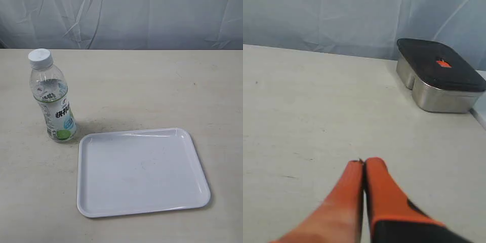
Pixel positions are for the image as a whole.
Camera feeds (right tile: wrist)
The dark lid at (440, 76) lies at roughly 482 millimeters from the camera.
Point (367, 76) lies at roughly 583 millimeters from the camera.
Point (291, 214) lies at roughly 282 millimeters from the camera.
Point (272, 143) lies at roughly 361 millimeters from the camera.
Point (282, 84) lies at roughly 493 millimeters from the camera.
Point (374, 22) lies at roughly 668 millimeters from the camera.
